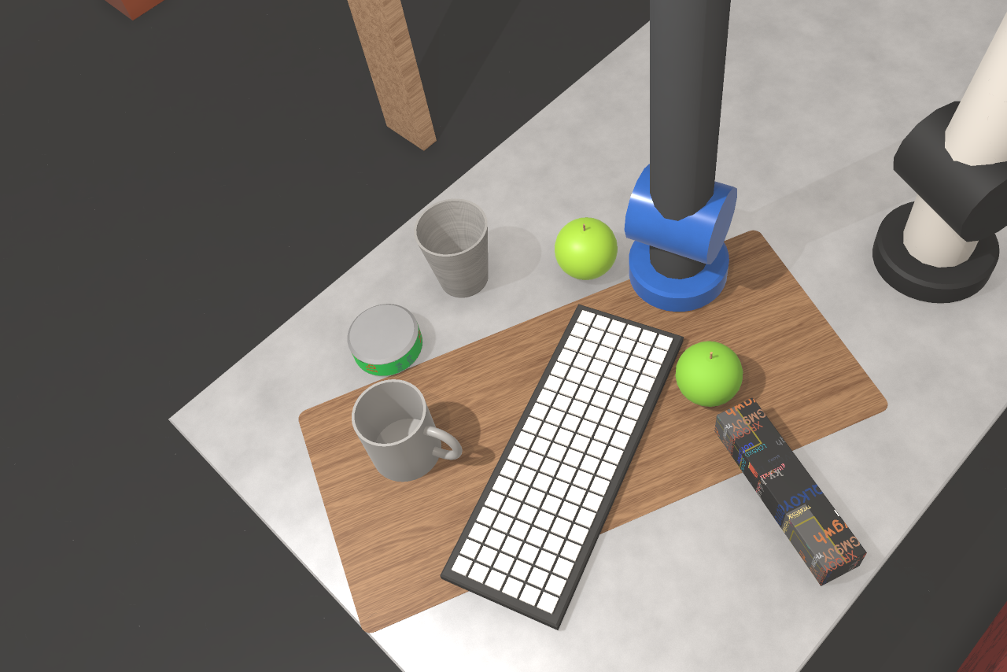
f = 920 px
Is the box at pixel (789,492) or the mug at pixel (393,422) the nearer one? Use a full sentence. In this photo, of the box at pixel (789,492) and the mug at pixel (393,422), the one closer to the camera is the box.
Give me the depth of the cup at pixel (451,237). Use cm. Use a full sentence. The z-distance from the camera to the cup at pixel (451,237) is 113.2 cm.
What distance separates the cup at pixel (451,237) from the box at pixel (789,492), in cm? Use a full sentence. The direct distance between the cup at pixel (451,237) and the box at pixel (789,492) works out to 49.6 cm.
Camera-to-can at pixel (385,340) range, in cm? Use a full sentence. From the lens, the can at pixel (385,340) is about 107.0 cm away.
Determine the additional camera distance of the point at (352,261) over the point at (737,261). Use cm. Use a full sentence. Compared with the point at (737,261), the point at (352,261) is farther from the lens by 108.0 cm.
